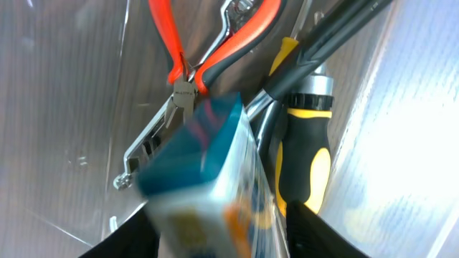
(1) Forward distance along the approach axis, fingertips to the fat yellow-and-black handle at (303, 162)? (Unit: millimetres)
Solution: 26 mm
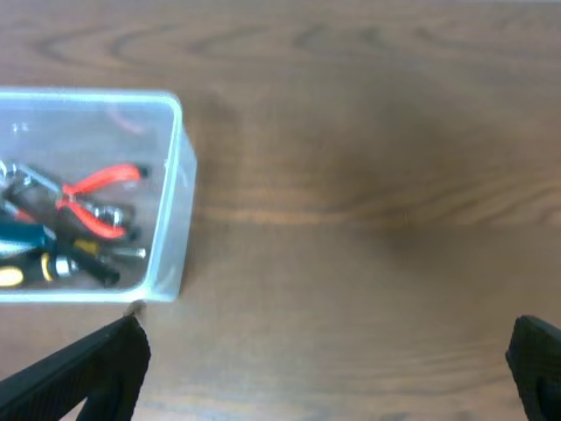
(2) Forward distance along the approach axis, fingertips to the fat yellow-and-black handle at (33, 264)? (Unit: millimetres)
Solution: 234 mm
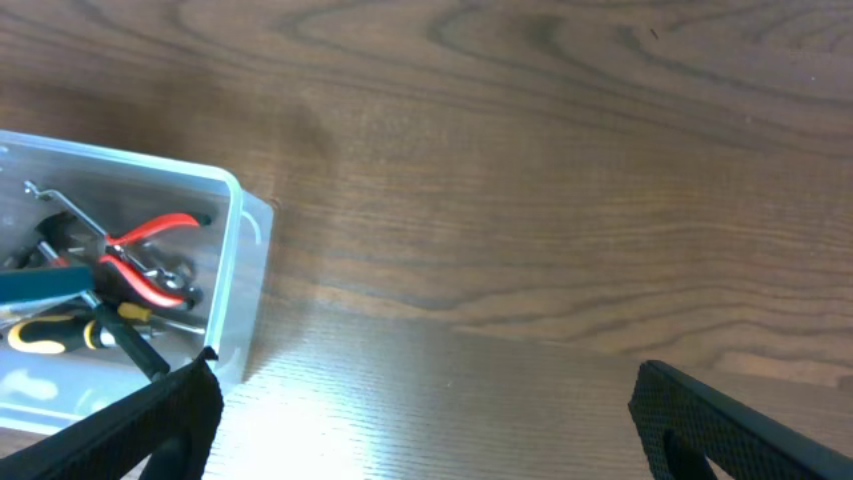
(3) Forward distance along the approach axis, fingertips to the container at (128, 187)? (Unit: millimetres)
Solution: 293 mm
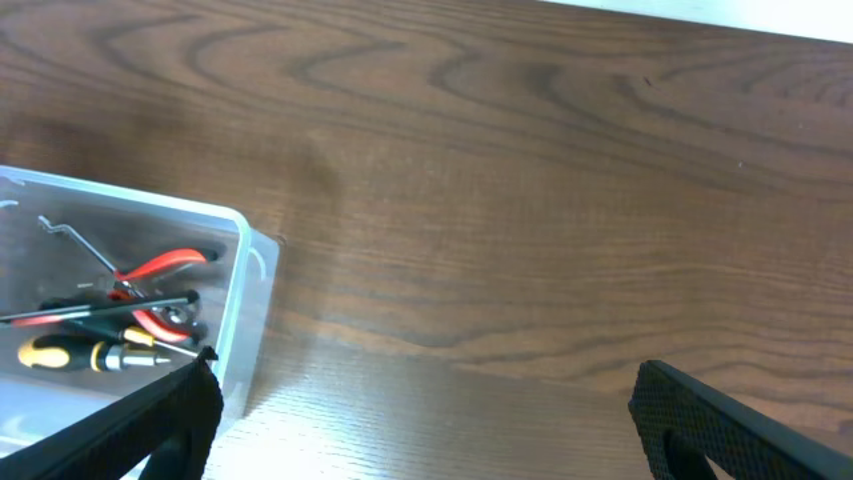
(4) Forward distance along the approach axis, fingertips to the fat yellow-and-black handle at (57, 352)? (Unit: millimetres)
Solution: 210 mm
